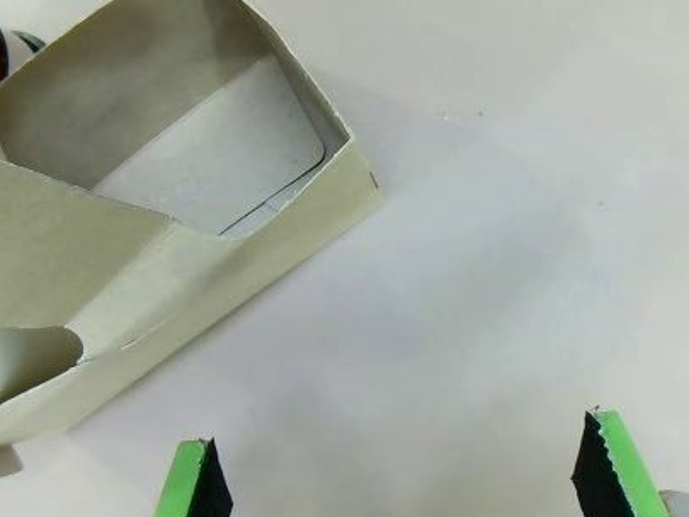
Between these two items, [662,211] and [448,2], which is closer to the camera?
[662,211]

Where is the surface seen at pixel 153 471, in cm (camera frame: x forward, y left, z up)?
(24.7, 8.3, -9.1)

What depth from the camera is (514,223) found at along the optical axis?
23.2cm

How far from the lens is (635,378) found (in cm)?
21.8

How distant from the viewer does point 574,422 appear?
0.722 ft

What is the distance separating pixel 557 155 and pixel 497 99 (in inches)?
1.30

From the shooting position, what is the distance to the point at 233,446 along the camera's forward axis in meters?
0.242

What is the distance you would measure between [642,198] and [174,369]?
0.669ft

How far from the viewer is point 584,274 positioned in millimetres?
226

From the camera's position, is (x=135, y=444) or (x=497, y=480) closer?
(x=497, y=480)

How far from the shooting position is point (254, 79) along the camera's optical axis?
25.8 cm

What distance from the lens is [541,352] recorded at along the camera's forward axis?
22.5 cm

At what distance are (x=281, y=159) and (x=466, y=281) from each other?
90mm

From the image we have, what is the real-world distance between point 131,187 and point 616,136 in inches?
8.15

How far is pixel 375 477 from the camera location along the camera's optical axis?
23.1 cm

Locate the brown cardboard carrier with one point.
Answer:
[147, 213]

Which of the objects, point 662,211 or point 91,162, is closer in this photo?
point 662,211

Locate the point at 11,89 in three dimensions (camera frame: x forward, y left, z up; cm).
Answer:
(18.0, 11.1, 5.7)
